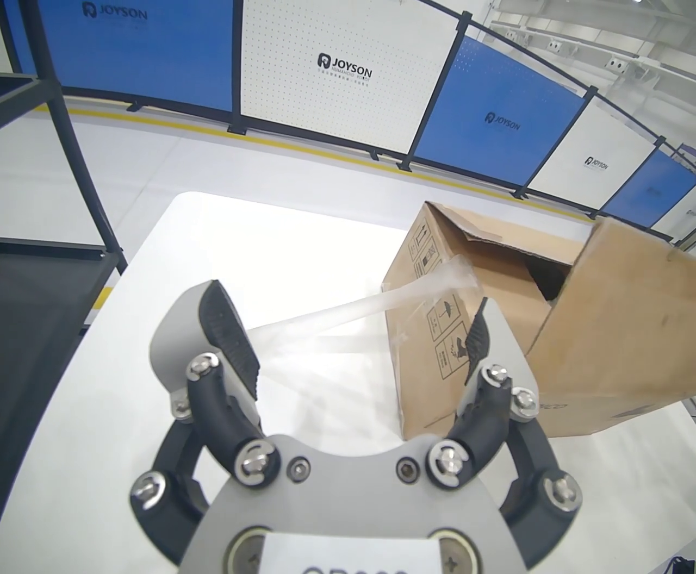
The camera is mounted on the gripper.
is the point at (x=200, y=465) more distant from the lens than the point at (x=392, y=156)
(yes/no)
no

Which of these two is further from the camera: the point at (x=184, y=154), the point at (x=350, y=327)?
point at (x=184, y=154)

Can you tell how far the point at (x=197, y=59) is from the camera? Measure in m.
1.6

